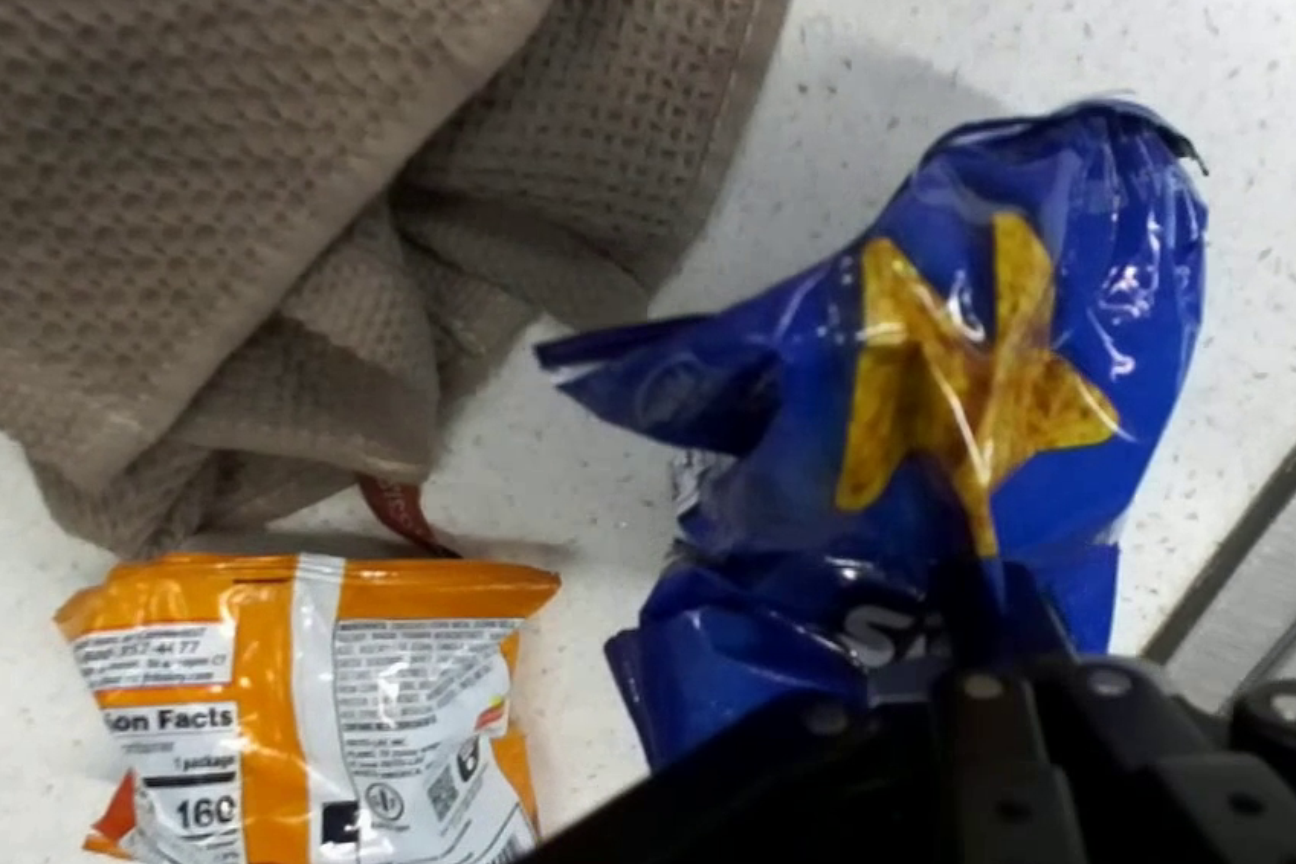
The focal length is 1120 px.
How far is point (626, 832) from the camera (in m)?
0.103
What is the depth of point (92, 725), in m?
0.313
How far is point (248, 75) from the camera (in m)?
0.183
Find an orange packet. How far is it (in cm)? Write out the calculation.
Location: (306, 731)
Edges: (101, 720), (524, 741)
Span in pixels = √((524 − 101)² + (741 − 720)²) = 424 px
Real span ≈ 10.0 cm
Distance from the camera = focal length × real span ÷ span in pixels = 1120 × 10.0 ÷ 424 = 26.4 cm
